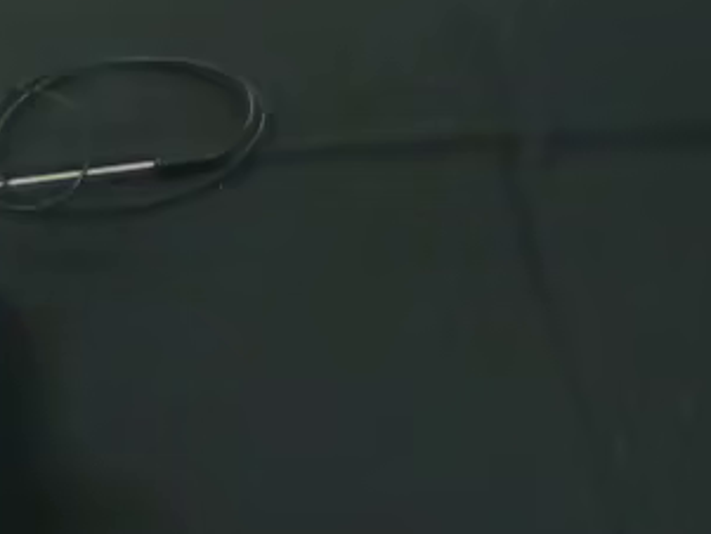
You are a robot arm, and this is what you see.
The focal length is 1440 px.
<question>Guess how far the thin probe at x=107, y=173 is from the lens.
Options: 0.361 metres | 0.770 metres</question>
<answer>0.770 metres</answer>
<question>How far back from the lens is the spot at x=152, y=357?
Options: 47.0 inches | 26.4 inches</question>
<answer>26.4 inches</answer>
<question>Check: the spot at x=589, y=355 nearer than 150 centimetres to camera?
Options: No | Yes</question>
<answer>Yes</answer>
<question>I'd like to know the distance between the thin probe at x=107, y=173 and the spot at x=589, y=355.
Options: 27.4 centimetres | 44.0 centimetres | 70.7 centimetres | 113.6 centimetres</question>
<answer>27.4 centimetres</answer>
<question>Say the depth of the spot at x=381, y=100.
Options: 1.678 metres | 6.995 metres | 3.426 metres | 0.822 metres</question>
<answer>0.822 metres</answer>
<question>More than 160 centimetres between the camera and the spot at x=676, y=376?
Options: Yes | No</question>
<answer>No</answer>
